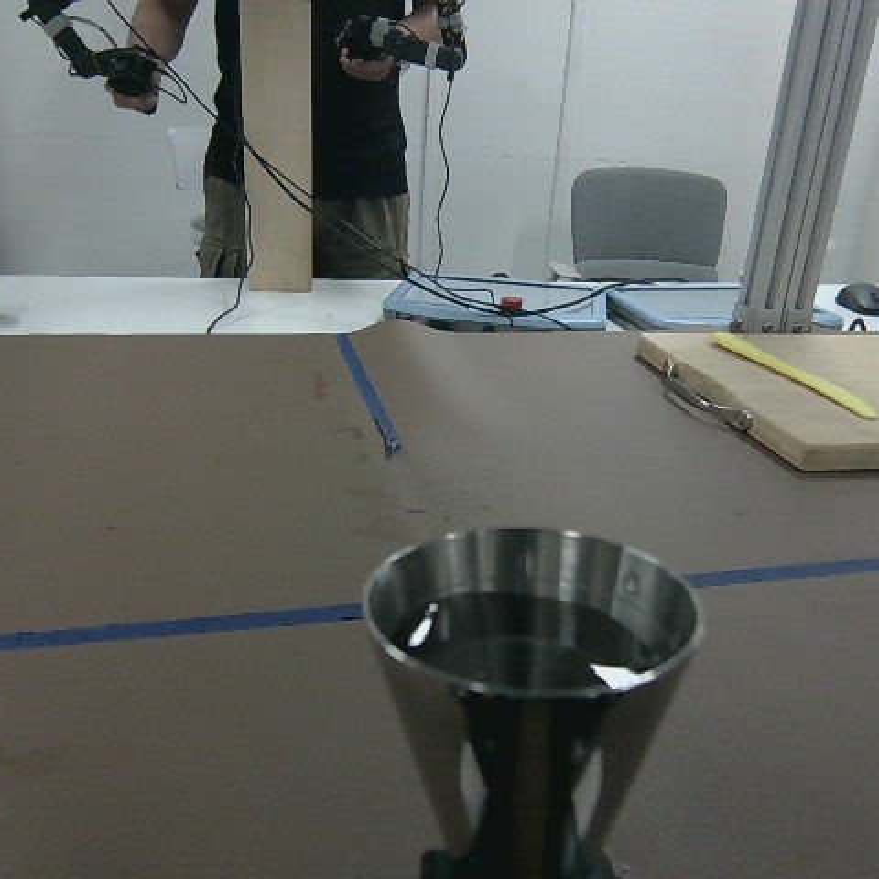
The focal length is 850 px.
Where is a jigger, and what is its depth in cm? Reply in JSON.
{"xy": [533, 649], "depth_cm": 17.6}
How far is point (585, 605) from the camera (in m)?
0.180
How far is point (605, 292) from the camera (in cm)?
126.9
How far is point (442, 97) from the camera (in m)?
2.478
